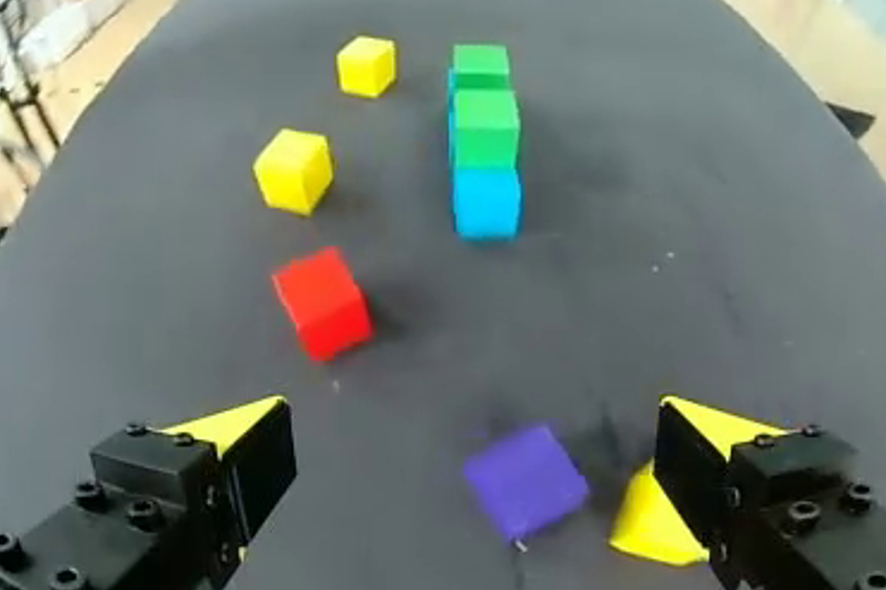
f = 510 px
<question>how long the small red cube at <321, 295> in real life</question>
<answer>around 4.2 cm</answer>
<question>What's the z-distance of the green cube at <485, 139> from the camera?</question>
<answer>around 23.4 cm</answer>
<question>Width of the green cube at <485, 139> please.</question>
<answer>around 3.0 cm</answer>
